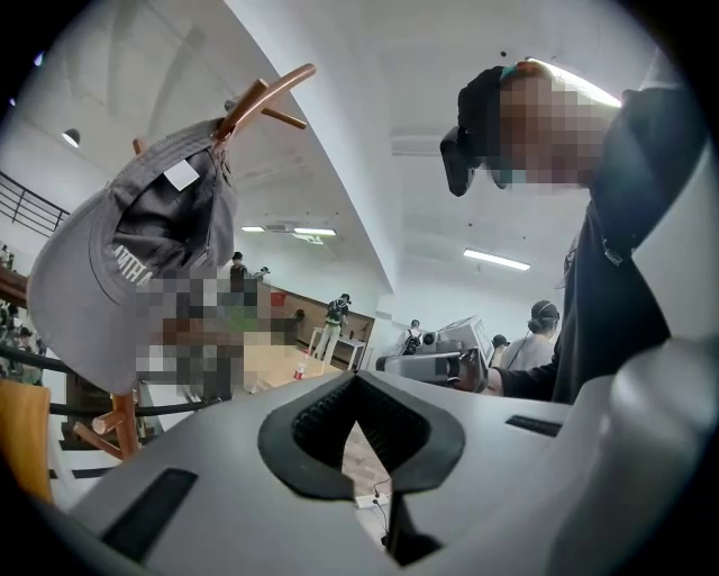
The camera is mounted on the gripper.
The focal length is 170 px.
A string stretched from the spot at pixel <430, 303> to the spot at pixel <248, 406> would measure 3727 millimetres.
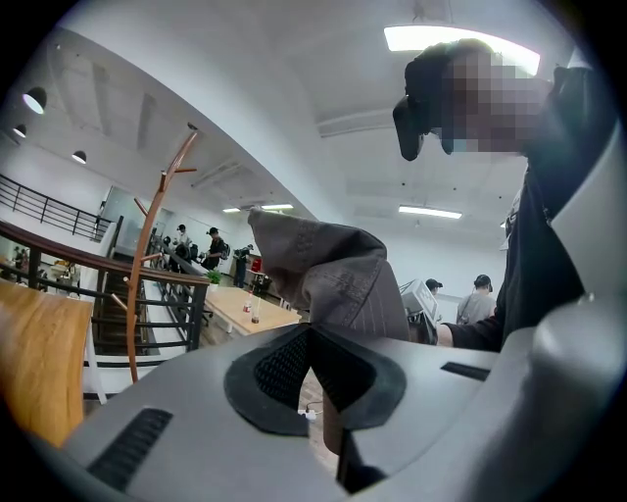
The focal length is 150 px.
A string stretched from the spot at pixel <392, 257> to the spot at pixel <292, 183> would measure 2846 millimetres.
